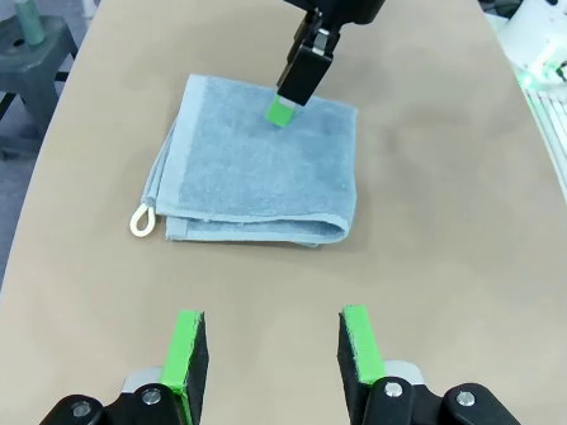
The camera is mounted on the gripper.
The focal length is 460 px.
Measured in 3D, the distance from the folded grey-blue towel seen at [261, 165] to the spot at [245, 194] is 0.04 metres.
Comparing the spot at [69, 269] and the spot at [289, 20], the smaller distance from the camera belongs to the spot at [69, 269].
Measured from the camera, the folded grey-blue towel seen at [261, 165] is 0.45 metres away.
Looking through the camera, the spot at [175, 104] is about 0.48 metres away.
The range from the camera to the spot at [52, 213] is 0.40 metres.
